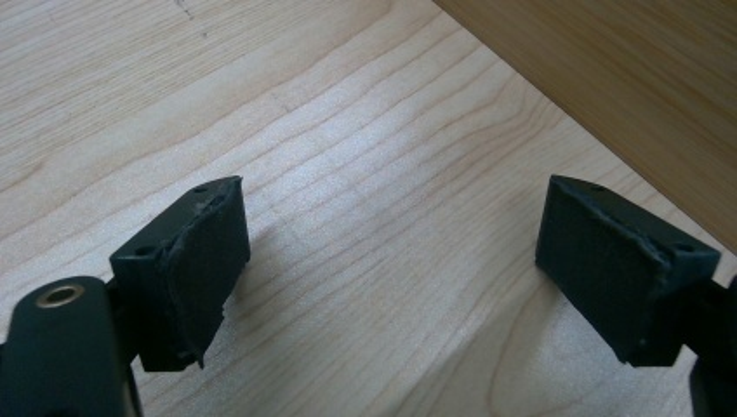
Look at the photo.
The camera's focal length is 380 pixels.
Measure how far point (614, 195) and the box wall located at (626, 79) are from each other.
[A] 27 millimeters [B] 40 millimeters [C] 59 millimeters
[B] 40 millimeters

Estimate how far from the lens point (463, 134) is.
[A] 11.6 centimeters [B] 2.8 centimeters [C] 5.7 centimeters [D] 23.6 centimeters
[A] 11.6 centimeters

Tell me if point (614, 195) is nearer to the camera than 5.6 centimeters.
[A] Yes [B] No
[B] No

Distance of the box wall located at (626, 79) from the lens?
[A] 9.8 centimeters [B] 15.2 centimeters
[A] 9.8 centimeters

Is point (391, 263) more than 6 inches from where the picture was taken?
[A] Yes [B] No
[B] No

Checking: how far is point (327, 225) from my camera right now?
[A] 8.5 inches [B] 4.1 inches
[B] 4.1 inches

